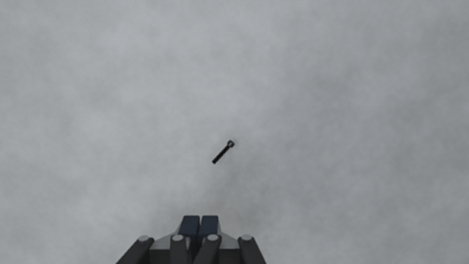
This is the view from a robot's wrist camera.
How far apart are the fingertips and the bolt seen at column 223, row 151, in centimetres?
approx 18.6cm
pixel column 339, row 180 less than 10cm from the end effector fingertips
No
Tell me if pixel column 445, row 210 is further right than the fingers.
Yes
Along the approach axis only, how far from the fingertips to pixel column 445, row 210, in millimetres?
Roughly 192mm ahead of the tips.
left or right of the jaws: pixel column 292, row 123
Right, that's it.
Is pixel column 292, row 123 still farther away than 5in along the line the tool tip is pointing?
Yes
